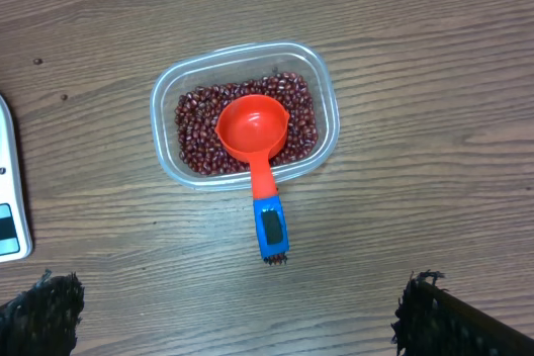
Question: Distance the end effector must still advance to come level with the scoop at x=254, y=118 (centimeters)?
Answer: approximately 23.9 cm

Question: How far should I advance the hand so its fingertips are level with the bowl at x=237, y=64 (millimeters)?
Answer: approximately 236 mm

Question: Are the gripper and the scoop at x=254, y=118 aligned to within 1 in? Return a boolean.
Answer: true

